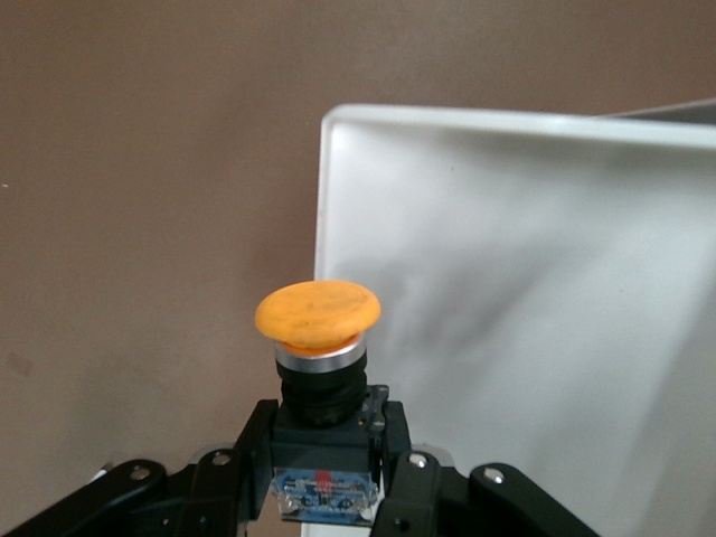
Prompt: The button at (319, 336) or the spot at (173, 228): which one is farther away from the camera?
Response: The spot at (173, 228).

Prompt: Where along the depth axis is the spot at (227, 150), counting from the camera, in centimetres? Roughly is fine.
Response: 40 cm.

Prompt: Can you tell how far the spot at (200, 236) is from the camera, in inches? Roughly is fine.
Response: 17 in.

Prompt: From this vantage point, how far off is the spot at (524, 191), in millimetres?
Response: 177 mm.

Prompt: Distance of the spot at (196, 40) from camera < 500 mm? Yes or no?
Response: Yes.

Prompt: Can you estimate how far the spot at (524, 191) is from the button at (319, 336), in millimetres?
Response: 107 mm.

